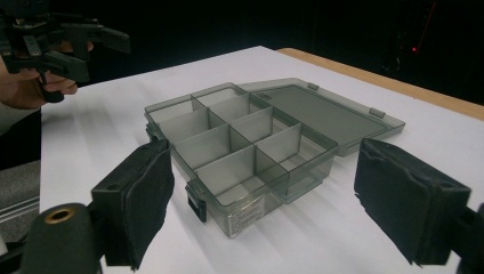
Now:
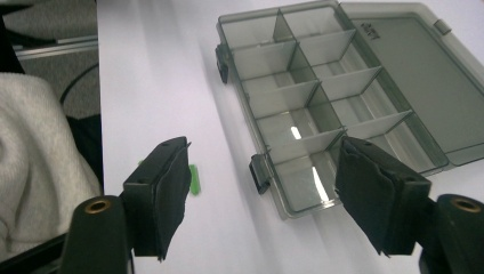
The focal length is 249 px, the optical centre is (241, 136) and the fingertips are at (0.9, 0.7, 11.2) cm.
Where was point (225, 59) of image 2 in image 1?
[153, 131]
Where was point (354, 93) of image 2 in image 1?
[265, 133]
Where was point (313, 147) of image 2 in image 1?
[240, 172]
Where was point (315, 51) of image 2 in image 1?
[226, 113]
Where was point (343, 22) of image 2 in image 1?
[240, 93]
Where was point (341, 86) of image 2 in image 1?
[250, 127]
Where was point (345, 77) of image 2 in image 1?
[248, 118]
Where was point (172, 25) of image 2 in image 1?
[110, 128]
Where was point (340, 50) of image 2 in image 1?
[245, 110]
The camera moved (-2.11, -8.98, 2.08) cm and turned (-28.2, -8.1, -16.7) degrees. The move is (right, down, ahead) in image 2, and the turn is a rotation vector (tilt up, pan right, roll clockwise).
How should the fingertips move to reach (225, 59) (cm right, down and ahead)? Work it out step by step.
Match in image 1: (153, 131)
Lens distortion: small
With the camera's turn undone = (153, 131) rotated by (28.2, 8.1, 16.7) degrees = (205, -24)
Shift in y = -24 − 59 = -83 px
Pixels from centre = -24 − 136 = -160 px
Depth = (focal length × move down − pixels from centre × move ahead) / shift = (249 × (-8.98) − (-160) × 2.08) / (-83) = (-2236.02 − (-332.8)) / (-83) = -1903.22 / (-83) = 22.9 cm
Right of the camera = (x − centre x) × depth / focal length = (225 − 241) × 22.9 / 249 = -1.5 cm
Down from the camera = (y − centre y) × depth / focal length = (59 − 136) × 22.9 / 249 = -7.1 cm
Offset = (right, down, depth) − fingertips = (-1.5, -7.1, 22.9) − (0.9, 0.7, 11.2) = (-2.4, -7.8, 11.7) cm
Between the fingers? no
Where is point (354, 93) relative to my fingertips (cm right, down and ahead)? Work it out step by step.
Match in image 1: (265, 133)
Lens distortion: small
With the camera's turn undone = (265, 133) rotated by (28.2, 8.1, 16.7) degrees = (327, 13)
Shift in y = 13 − 93 = -80 px
Pixels from centre = 13 − 136 = -123 px
Depth = (focal length × move down − pixels from centre × move ahead) / shift = (249 × (-8.98) − (-123) × 2.08) / (-80) = (-2236.02 − (-255.84)) / (-80) = -1980.18 / (-80) = 24.8 cm
Right of the camera = (x − centre x) × depth / focal length = (354 − 241) × 24.8 / 249 = 11.3 cm
Down from the camera = (y − centre y) × depth / focal length = (93 − 136) × 24.8 / 249 = -4.3 cm
Offset = (right, down, depth) − fingertips = (11.3, -4.3, 24.8) − (0.9, 0.7, 11.2) = (10.4, -5.0, 13.6) cm
Between the fingers? no
